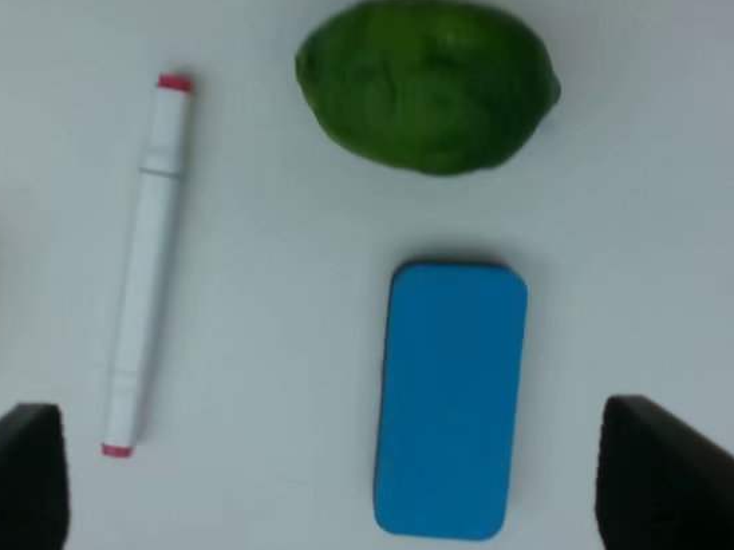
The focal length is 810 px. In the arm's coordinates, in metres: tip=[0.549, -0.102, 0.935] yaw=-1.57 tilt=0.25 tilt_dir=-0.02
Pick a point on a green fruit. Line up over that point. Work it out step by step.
Green fruit: pixel (426, 84)
Going straight down, the gripper lands at: (315, 241)
Gap right in the image: about 0.033 m
Gap up in the image: about 0.058 m
Image right, in the arm's axes = (cos(yaw), sin(yaw)) = (cos(-1.57), sin(-1.57)) = (0.001, -1.000)
Image up, in the arm's axes = (-sin(yaw), cos(yaw)) = (1.000, 0.001)
Move = gap right * image right + gap up * image up = 0.033 * (0.001, -1.000) + 0.058 * (1.000, 0.001) = (0.058, -0.033) m
Goal = tip + move = (0.549, -0.102) + (0.058, -0.033) = (0.607, -0.135) m
Length of the move = sqrt(0.058^2 + (-0.033)^2) = 0.067 m
Lined up before the move (within 0.02 m)? 0.067 >= 0.02, so no
